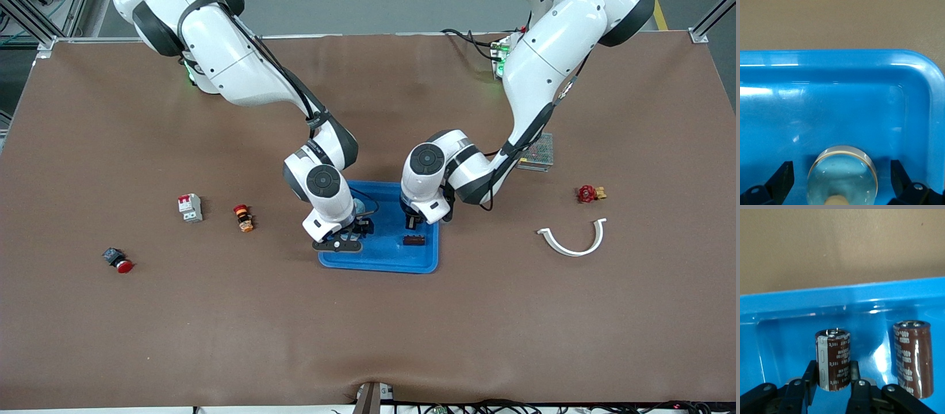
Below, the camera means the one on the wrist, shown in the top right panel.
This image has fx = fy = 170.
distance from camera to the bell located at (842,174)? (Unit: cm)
12.9
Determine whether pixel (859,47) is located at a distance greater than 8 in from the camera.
No.
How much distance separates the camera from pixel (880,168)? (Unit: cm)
15.5
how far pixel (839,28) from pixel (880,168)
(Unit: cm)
13.7
